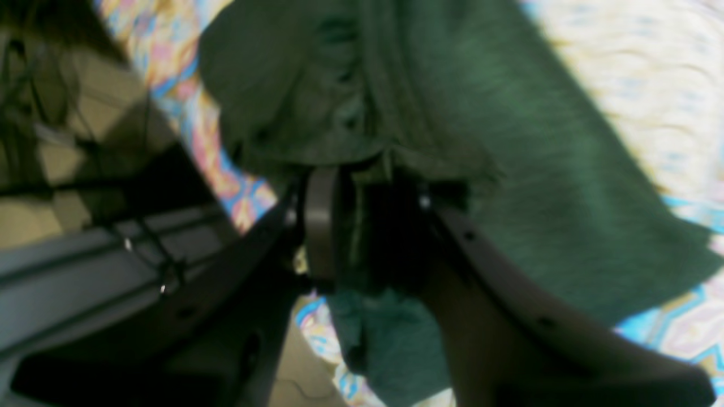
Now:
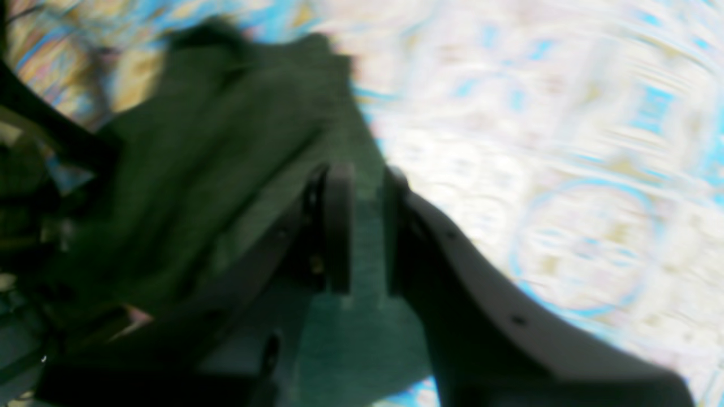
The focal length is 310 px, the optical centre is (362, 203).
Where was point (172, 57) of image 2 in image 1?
out of view
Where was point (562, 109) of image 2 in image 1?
out of view
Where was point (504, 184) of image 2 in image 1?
[719, 33]
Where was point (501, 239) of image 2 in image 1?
[714, 115]
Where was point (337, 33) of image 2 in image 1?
out of view
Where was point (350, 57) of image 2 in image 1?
out of view
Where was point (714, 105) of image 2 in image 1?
out of view
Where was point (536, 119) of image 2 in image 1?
out of view
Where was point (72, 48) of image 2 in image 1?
out of view
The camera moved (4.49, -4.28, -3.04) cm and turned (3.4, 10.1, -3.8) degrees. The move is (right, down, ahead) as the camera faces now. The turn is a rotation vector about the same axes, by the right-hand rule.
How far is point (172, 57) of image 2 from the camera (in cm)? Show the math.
In image 1: out of view, so can't triangulate
Estimated depth ≈ 18.5 cm
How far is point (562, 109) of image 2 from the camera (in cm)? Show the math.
In image 1: out of view, so can't triangulate
Estimated depth ≈ 18.0 cm
